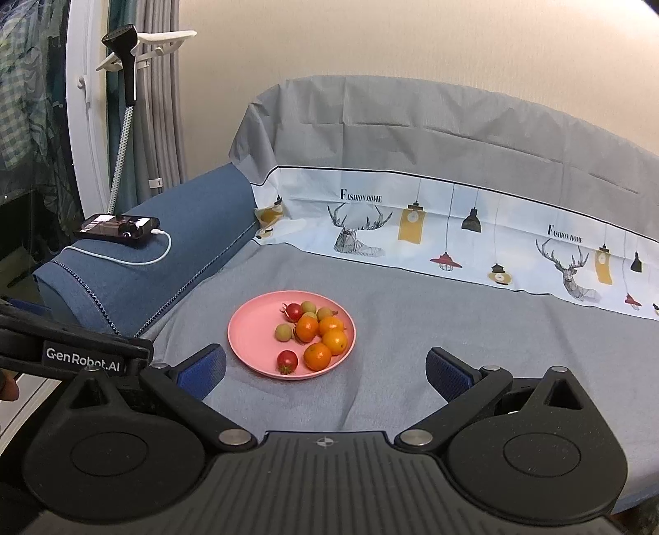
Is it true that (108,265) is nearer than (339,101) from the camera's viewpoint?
Yes

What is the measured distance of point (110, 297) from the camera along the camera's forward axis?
0.35m

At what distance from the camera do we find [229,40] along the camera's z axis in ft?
2.69

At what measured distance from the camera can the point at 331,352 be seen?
1.423ft

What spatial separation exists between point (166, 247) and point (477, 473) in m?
0.51

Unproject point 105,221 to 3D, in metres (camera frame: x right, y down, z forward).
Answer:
(-0.388, -0.095, 0.434)

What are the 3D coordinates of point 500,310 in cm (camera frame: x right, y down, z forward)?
(34.7, 7.1, 54.5)

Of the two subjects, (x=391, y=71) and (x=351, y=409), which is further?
(x=391, y=71)

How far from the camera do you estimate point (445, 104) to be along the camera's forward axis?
0.67 meters

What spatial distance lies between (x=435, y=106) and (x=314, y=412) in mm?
740

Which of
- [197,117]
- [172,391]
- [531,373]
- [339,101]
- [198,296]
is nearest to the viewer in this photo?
[172,391]

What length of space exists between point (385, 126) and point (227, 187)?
421mm

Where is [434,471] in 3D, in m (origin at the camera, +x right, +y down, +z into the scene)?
(0.020, 0.036, 0.046)

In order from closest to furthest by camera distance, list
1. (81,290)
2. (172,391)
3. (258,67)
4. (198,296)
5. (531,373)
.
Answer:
1. (172,391)
2. (81,290)
3. (531,373)
4. (198,296)
5. (258,67)

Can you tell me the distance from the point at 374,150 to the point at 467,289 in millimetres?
412

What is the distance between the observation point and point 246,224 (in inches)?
28.90

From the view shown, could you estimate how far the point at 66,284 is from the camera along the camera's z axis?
1.011 feet

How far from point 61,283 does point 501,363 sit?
0.67 m

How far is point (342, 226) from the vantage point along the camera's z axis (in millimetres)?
798

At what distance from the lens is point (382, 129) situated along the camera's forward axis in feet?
2.34

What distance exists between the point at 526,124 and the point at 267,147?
2.333 feet

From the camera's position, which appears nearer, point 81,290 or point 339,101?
point 81,290

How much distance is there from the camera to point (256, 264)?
0.65m
